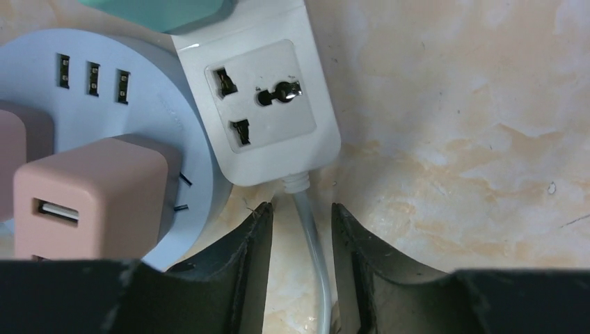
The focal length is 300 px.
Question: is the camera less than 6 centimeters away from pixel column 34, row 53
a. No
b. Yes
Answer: a.

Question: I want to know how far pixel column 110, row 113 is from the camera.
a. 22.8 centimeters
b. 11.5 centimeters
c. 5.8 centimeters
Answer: b.

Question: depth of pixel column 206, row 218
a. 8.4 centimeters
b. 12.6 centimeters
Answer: b.

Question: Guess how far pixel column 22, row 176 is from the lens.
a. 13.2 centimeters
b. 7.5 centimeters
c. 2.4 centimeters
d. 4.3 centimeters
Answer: b.

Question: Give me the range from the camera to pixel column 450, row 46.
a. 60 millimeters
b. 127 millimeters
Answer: b.

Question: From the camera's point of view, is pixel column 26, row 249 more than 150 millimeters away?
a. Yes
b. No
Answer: b.

